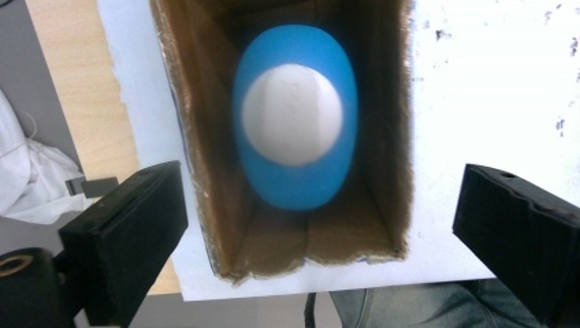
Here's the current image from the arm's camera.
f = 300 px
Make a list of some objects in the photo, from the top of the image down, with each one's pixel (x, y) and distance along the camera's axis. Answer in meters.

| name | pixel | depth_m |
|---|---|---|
| brown cardboard box | [201, 41] | 0.157 |
| blue and white bottle | [294, 103] | 0.089 |
| white plastic bag | [34, 175] | 1.003 |

